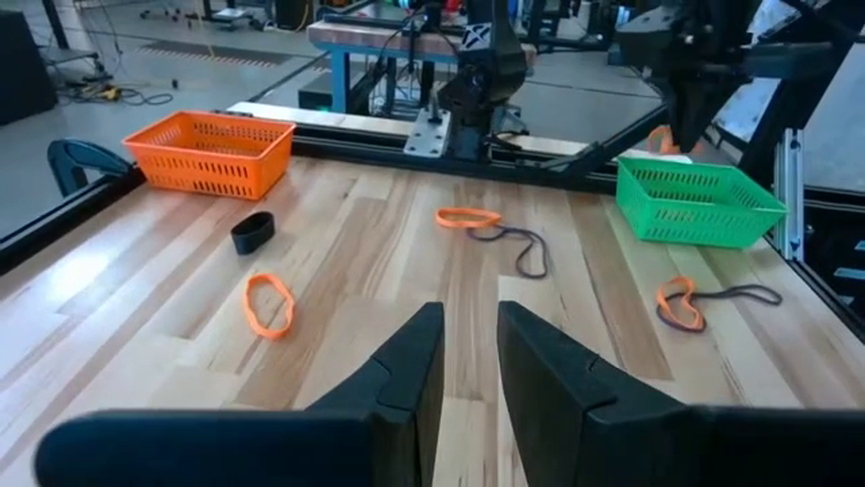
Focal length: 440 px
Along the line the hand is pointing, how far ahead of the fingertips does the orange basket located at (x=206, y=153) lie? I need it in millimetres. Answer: 359 millimetres
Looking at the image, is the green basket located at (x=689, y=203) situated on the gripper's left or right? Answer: right
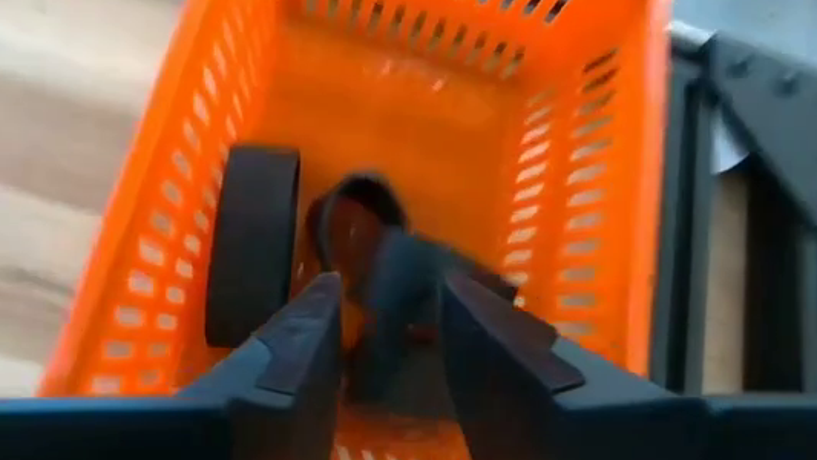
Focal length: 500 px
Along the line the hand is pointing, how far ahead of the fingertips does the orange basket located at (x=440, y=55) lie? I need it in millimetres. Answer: 82 millimetres
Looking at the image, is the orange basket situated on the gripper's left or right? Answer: right
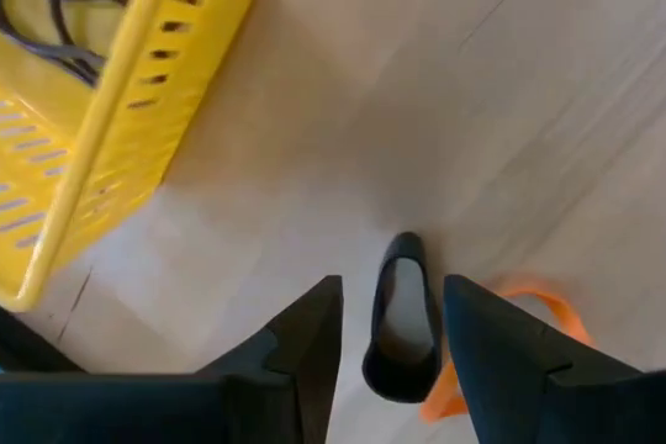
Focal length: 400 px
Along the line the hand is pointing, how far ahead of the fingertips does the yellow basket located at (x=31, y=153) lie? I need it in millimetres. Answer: 39 millimetres
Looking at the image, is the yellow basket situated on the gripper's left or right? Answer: left
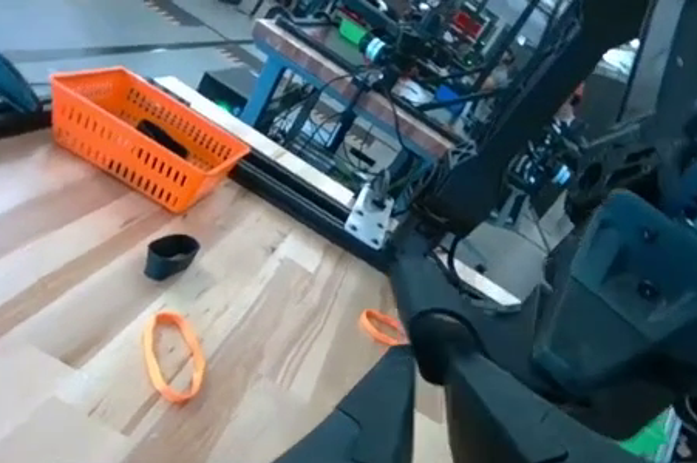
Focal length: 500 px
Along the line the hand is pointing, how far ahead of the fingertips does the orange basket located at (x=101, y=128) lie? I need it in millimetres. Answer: 347 millimetres
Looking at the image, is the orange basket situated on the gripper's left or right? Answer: left
